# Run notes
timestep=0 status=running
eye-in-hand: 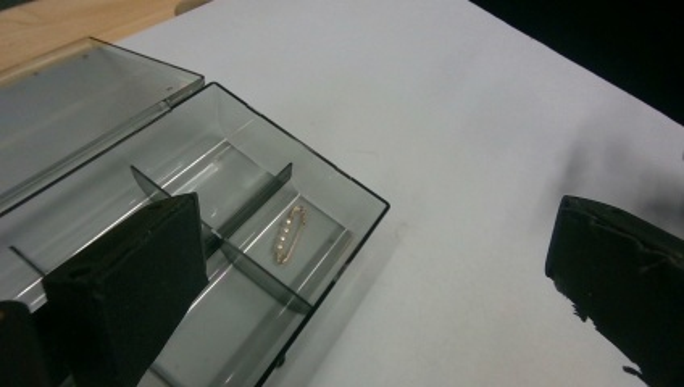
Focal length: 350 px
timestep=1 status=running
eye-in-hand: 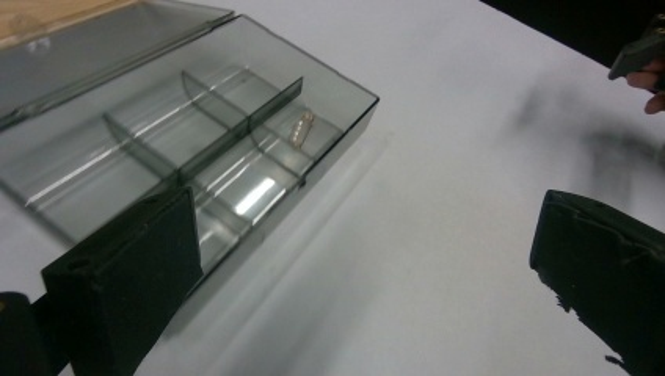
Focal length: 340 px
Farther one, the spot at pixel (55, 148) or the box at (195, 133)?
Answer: the box at (195, 133)
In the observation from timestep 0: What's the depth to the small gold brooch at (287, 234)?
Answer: 207 mm
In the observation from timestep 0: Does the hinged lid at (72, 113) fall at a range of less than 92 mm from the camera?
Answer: no
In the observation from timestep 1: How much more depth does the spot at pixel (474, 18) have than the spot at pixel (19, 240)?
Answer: 261 mm
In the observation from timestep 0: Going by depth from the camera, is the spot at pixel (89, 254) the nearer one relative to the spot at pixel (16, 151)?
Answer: yes
